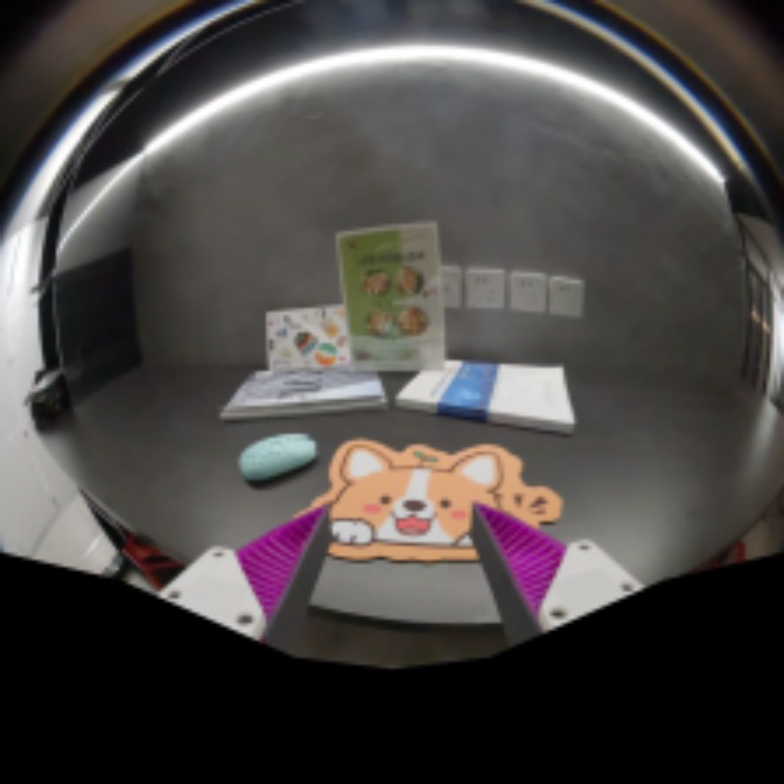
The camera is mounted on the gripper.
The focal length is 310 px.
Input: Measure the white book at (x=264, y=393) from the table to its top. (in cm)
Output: 2 cm
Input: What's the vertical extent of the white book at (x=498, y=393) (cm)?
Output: 3 cm
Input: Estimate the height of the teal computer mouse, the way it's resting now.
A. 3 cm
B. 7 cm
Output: A.
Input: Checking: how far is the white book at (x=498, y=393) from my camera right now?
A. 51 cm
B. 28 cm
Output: A.
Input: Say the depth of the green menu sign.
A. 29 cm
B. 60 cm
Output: B.
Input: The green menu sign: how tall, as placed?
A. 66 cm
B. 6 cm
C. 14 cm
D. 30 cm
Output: D.
